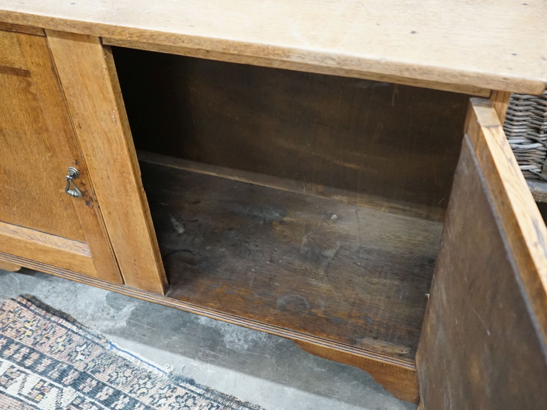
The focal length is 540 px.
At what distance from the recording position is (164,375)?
4.40ft

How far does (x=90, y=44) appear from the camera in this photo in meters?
0.88

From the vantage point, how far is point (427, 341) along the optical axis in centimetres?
99

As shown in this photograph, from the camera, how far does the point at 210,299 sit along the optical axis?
1260mm

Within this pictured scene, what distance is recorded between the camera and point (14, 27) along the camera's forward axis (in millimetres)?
905

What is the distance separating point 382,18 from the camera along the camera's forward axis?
82cm

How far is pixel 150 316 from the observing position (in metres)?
1.50

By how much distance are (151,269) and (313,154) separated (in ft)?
1.93

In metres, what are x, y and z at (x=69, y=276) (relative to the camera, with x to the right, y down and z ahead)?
(-0.51, 0.18, 1.33)

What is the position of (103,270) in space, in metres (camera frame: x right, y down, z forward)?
(-0.40, 0.16, 1.27)

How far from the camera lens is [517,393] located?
1.86 feet

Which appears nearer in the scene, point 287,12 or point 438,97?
point 287,12

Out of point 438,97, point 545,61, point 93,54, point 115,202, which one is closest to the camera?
point 545,61

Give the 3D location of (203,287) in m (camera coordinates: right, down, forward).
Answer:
(-0.17, 0.20, 1.29)

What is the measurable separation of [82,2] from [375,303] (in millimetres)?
865

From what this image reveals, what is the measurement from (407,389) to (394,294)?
0.22m

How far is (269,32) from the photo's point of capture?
31.2 inches

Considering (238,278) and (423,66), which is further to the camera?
(238,278)

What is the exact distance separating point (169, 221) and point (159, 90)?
1.33ft

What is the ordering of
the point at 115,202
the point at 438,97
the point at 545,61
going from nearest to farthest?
the point at 545,61
the point at 115,202
the point at 438,97

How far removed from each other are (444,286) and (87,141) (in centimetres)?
69

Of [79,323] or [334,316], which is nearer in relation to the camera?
[334,316]

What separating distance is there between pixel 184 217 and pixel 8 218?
17.8 inches
